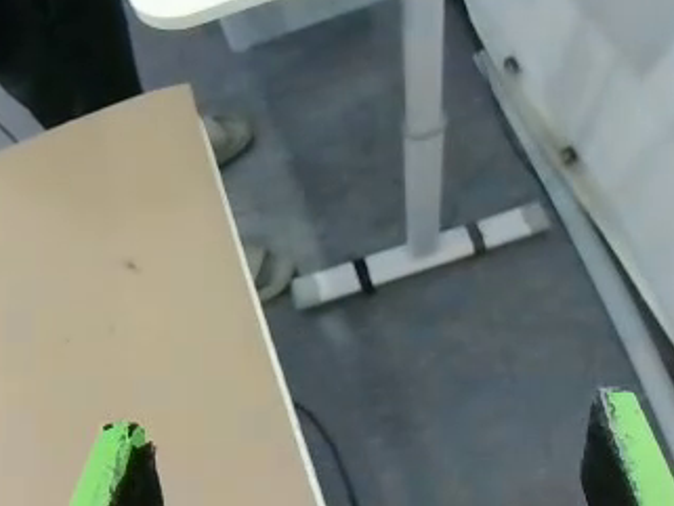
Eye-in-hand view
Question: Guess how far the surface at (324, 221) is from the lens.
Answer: 5.2 ft

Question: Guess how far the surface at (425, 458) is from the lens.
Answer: 4.4 ft

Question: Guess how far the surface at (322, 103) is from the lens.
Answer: 5.8 ft

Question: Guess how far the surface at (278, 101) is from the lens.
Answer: 5.8 ft

